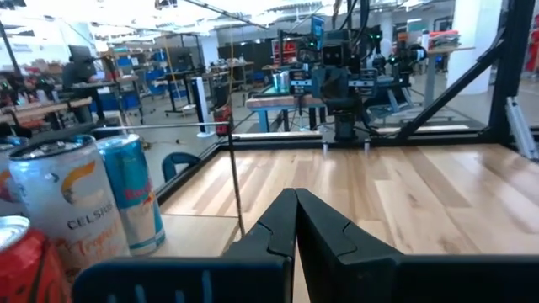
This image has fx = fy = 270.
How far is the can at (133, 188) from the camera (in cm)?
31.0
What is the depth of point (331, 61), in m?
0.572
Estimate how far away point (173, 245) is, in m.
0.335
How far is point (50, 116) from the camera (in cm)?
332.5
